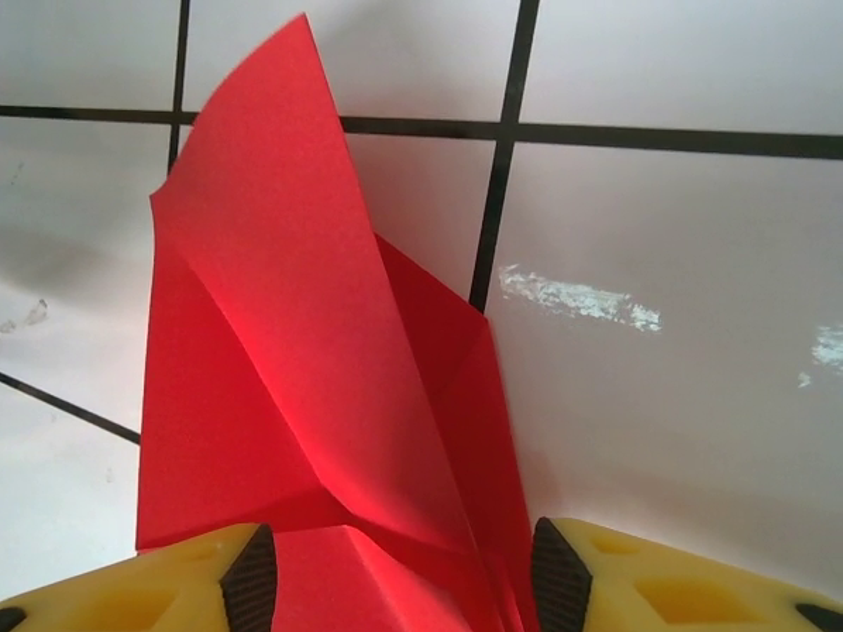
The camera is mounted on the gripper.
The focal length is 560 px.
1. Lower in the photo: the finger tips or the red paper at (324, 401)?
the finger tips
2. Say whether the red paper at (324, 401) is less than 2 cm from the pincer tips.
no
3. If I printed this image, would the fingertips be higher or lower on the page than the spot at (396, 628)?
higher
